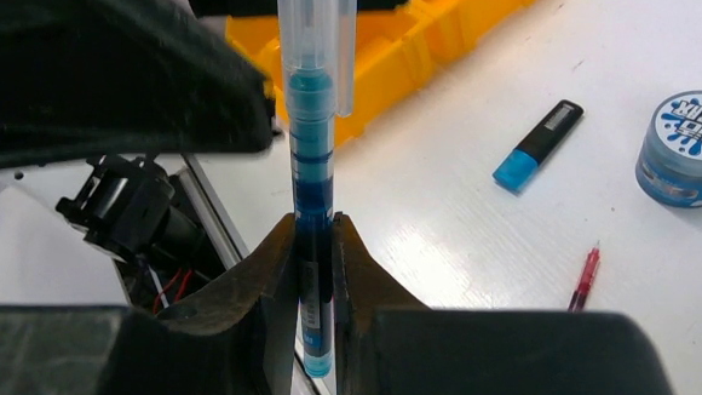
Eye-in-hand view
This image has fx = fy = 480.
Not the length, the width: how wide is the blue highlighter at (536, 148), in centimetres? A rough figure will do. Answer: Probably around 3 cm.
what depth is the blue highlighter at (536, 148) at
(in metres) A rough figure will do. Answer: Estimated at 0.43 m.
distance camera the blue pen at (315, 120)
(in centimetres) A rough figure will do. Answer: The camera is 10 cm from the blue pen at (315, 120).
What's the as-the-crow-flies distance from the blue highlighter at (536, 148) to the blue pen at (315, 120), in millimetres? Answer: The distance is about 381 mm.
